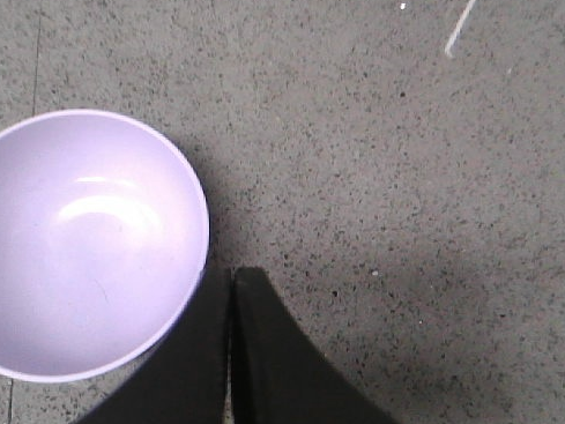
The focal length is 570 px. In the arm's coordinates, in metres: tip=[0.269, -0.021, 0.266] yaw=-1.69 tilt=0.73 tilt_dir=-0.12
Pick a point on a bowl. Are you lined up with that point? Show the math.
Bowl: pixel (66, 246)
Where the gripper would land if lowered straight down: (223, 353)
Error right in the image: about -0.088 m
Error up in the image: about 0.055 m
Image right, in the arm's axes = (cos(yaw), sin(yaw)) = (cos(-1.69), sin(-1.69)) = (-0.119, -0.993)
Image up, in the arm's axes = (-sin(yaw), cos(yaw)) = (0.993, -0.119)
Move = error right * image right + error up * image up = -0.088 * (-0.119, -0.993) + 0.055 * (0.993, -0.119) = (0.065, 0.081) m
New position = tip + move = (0.269, -0.021) + (0.065, 0.081) = (0.334, 0.060) m
Distance to move = sqrt(0.065^2 + 0.081^2) = 0.104 m
Lined up (within 0.02 m)? 0.104 >= 0.02, so no
